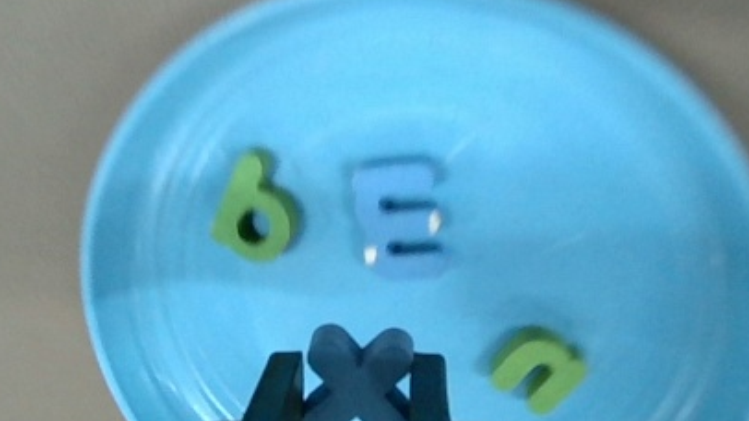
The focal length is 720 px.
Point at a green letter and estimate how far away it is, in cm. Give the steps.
Location: (255, 224)
Edges: (226, 193), (298, 221)
Span in pixels = √((298 − 226)² + (221 − 193)²) = 77 px
Physical span ≈ 2.3 cm
Depth = focal length × physical span / span in pixels = 720 × 2.3 / 77 = 21.5 cm
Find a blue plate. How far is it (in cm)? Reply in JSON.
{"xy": [607, 224], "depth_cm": 20.7}
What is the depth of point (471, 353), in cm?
22.8
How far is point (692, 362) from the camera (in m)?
0.21
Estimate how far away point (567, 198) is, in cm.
20.7
